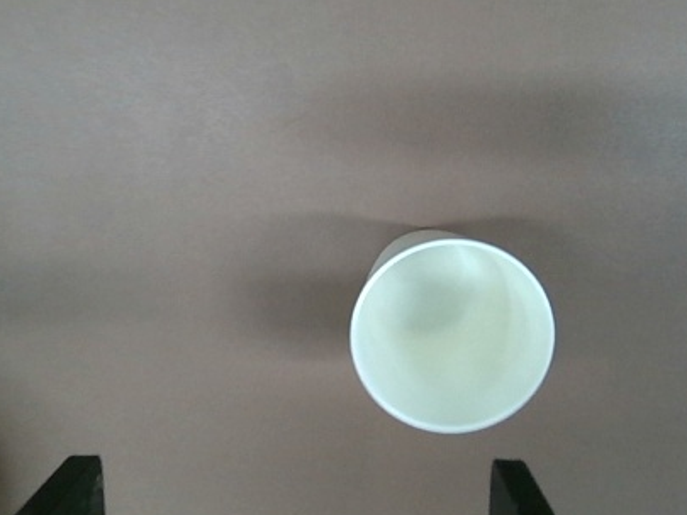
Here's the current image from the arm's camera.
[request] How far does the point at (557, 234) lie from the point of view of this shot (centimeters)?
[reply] approximately 31.8 centimeters
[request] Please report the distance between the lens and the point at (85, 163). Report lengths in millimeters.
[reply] approximately 311 millimeters
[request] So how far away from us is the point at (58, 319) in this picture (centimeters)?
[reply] approximately 32.6 centimeters
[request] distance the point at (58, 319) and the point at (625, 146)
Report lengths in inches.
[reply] approximately 11.3 inches
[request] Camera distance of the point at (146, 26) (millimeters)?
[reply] approximately 298 millimeters
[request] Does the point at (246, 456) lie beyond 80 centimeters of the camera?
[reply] no
